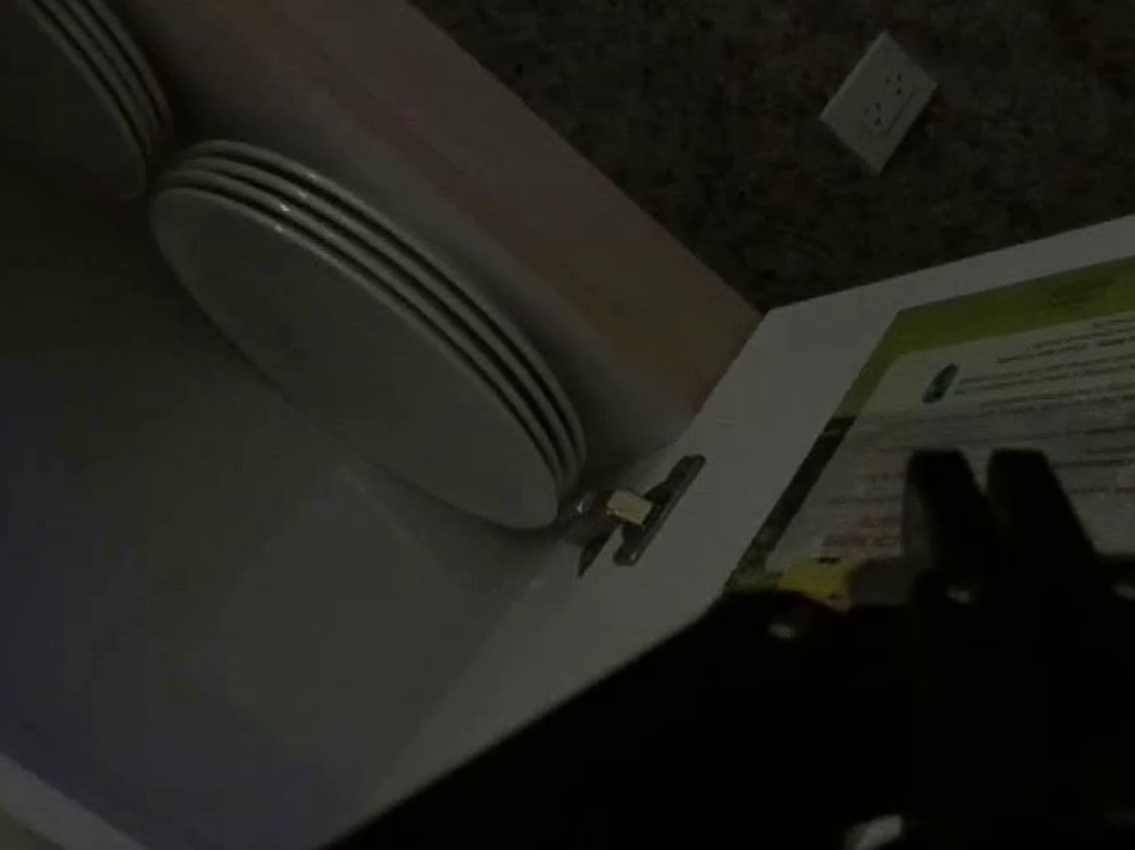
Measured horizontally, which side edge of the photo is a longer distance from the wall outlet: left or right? left
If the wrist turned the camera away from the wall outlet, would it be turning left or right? left
